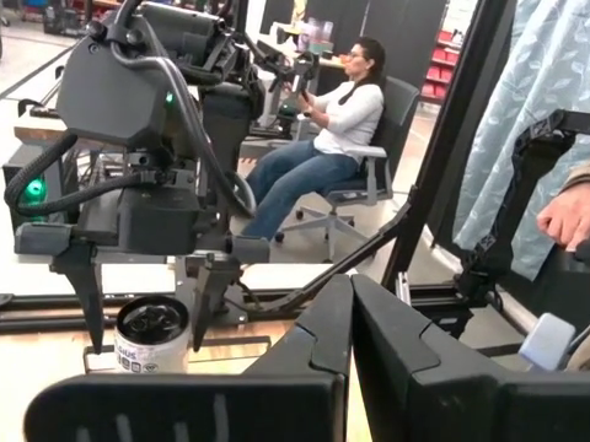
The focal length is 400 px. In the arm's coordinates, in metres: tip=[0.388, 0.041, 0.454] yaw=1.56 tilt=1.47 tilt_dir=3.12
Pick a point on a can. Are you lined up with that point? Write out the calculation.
Can: pixel (154, 318)
Going straight down, the gripper lands: below the picture
Gap right in the picture ≈ -0.115 m
Gap up in the picture ≈ 0.159 m
Picture right, in the arm's axes = (cos(yaw), sin(yaw)) = (cos(1.56), sin(1.56)) = (0.011, 1.000)
Picture up, in the arm's axes = (-sin(yaw), cos(yaw)) = (-1.000, 0.011)
Move = gap right × picture right + gap up × picture up = -0.115 × (0.011, 1.000) + 0.159 × (-1.000, 0.011) = (-0.160, -0.113) m
Target = tip + move = (0.388, 0.041) + (-0.160, -0.113) = (0.228, -0.072) m
Distance to move = √((-0.160)² + (-0.113)²) = 0.196 m
Lined up (within 0.02 m)? 0.196 ≥ 0.02, so no
